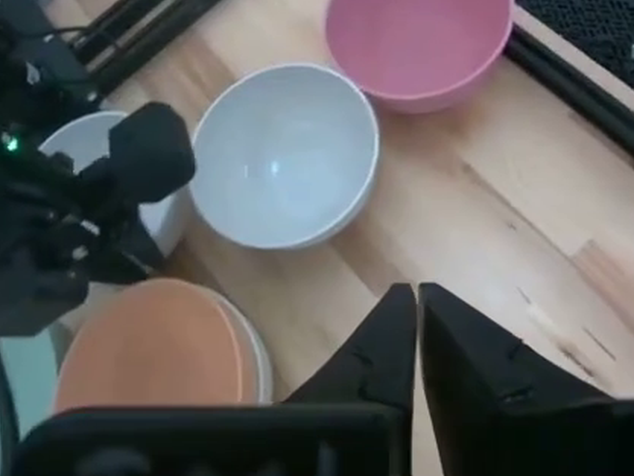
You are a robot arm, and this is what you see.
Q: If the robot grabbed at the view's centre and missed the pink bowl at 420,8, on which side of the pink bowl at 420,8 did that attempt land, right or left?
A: left
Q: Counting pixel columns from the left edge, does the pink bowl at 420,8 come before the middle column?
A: no
